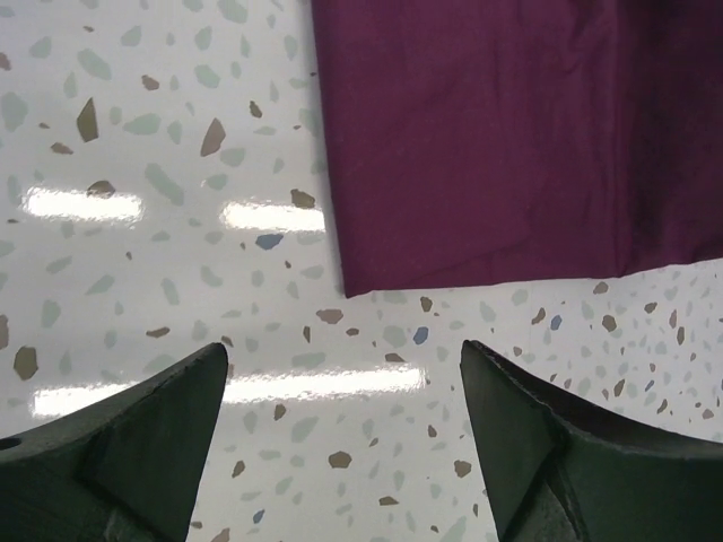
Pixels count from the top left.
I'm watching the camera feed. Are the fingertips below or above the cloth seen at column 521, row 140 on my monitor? The fingertips appear below the cloth seen at column 521, row 140 in the frame.
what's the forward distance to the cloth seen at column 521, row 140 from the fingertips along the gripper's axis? Ignoring sideways offset, the cloth is ahead of the fingertips along the tool axis by 0.237 meters.
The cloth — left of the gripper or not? nope
